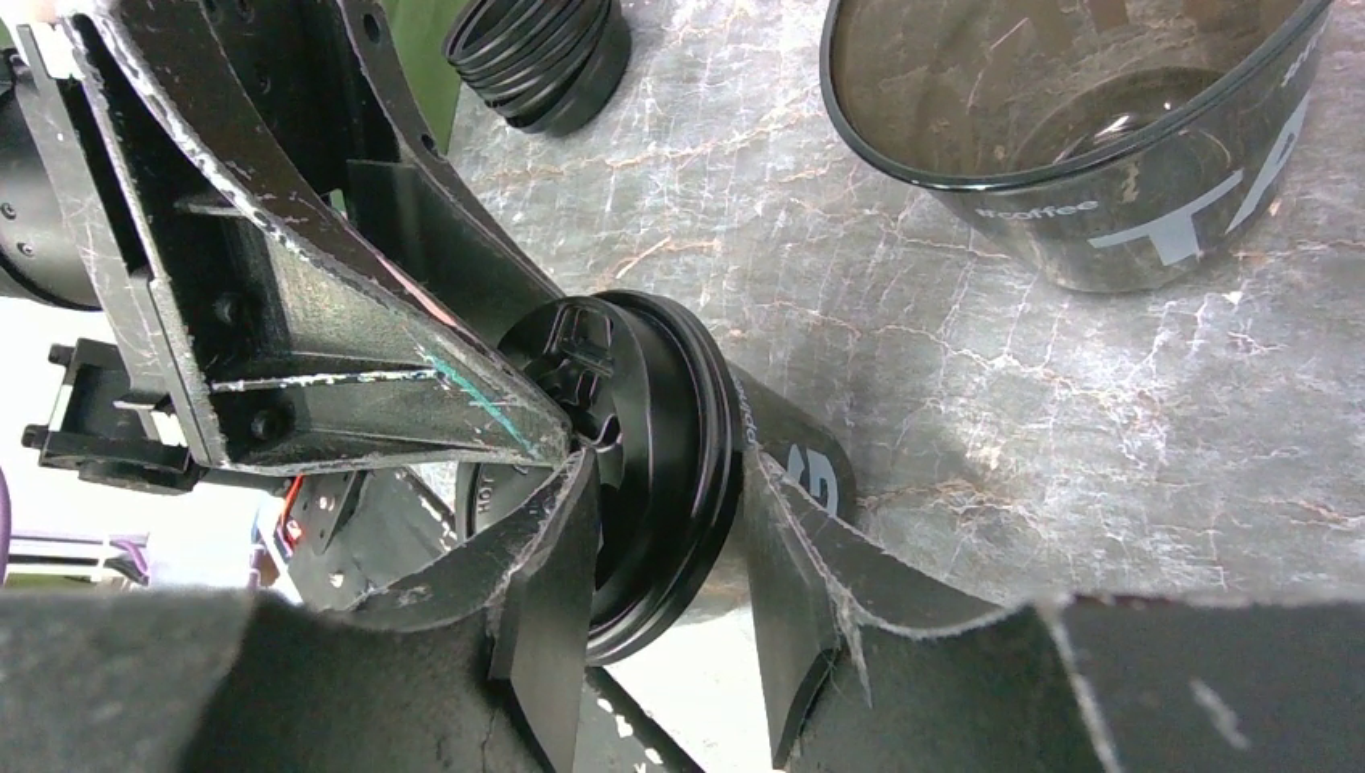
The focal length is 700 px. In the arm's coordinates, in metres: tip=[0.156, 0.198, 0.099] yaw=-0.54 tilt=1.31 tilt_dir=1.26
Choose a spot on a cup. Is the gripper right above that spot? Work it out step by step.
Cup: pixel (1092, 119)
Going straight down, the gripper lands at: (671, 467)
Error right in the picture ≈ 0.081 m
Error up in the picture ≈ 0.106 m
Picture right, in the arm's axes = (cos(yaw), sin(yaw)) = (cos(-0.54), sin(-0.54)) = (0.858, -0.514)
Picture up, in the arm's axes = (-sin(yaw), cos(yaw)) = (0.514, 0.858)
Move = error right × picture right + error up × picture up = 0.081 × (0.858, -0.514) + 0.106 × (0.514, 0.858) = (0.124, 0.049) m
Goal = tip + move = (0.156, 0.198) + (0.124, 0.049) = (0.280, 0.247) m
Distance to move = √(0.124² + 0.049²) = 0.133 m
Lined up (within 0.02 m)? 0.133 ≥ 0.02, so no
